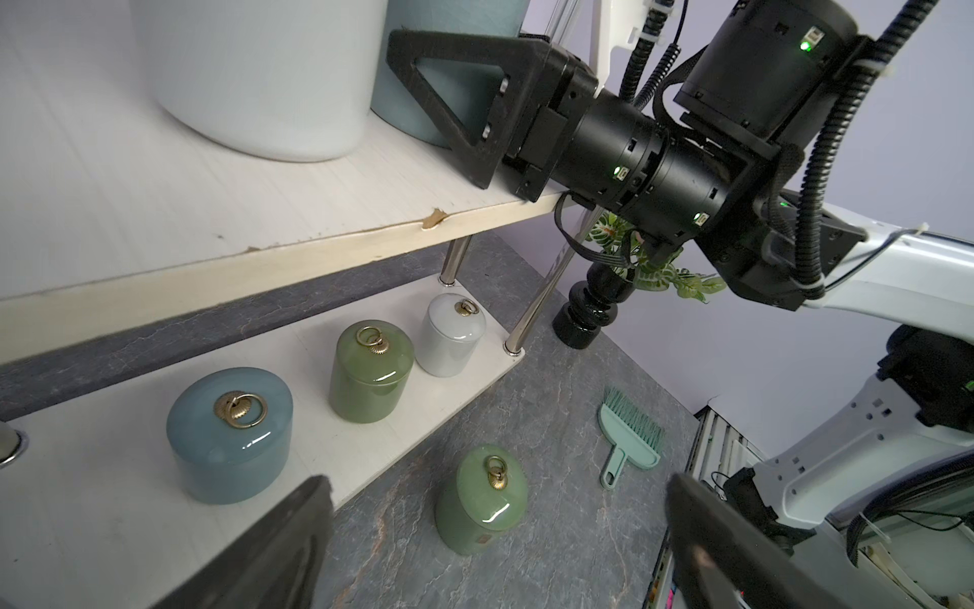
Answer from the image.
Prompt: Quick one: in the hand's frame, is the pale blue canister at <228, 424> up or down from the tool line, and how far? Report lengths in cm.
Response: down by 9.2cm

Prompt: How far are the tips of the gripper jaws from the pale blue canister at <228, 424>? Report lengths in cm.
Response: ~23.5cm

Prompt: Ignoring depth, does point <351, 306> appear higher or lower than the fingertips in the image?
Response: higher

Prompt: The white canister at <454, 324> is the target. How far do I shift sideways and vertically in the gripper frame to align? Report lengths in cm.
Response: left by 4.2cm and down by 11.5cm

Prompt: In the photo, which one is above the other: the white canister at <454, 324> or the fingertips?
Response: the white canister at <454, 324>

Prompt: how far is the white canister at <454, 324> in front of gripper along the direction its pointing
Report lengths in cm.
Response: ~28.1cm

